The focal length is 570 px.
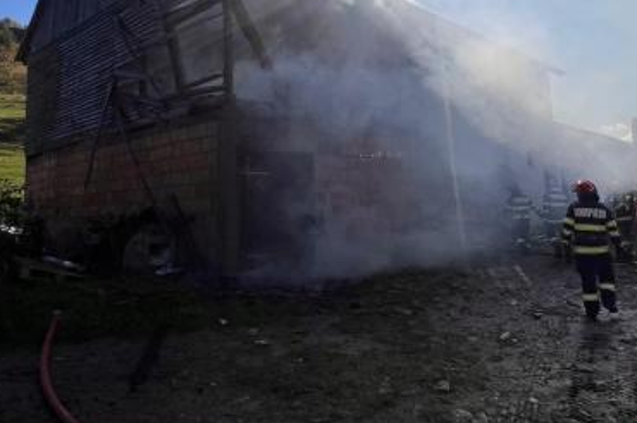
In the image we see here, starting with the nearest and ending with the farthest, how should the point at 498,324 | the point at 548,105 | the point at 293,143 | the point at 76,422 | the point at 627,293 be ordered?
the point at 76,422 < the point at 498,324 < the point at 627,293 < the point at 293,143 < the point at 548,105

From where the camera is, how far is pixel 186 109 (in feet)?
29.8

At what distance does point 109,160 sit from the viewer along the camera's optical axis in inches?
432

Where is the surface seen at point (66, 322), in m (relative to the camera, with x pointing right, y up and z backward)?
(-2.59, -1.10, -6.33)

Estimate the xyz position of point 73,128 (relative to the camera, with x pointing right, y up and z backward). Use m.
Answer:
(-5.15, 1.83, -12.26)

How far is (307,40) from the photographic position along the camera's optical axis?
10.4m

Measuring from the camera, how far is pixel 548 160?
645 inches

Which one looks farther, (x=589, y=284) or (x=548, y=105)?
(x=548, y=105)

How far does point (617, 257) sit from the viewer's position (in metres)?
10.9

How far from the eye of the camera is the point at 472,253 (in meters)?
11.4

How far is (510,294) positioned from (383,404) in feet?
13.1

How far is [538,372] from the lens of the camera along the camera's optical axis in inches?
190

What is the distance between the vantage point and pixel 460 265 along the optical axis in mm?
9824

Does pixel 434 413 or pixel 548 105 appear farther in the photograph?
pixel 548 105

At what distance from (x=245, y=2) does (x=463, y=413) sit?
768 cm

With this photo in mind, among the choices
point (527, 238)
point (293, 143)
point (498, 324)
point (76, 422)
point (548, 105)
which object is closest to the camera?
point (76, 422)

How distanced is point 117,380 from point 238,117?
14.7 feet

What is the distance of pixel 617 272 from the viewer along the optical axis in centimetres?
939

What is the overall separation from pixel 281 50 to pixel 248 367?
6.13 metres

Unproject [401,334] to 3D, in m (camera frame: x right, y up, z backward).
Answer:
(0.86, -1.21, -5.95)

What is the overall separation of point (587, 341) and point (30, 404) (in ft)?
15.9

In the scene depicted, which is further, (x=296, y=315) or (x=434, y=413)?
(x=296, y=315)

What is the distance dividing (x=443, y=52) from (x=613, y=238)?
7.76 meters
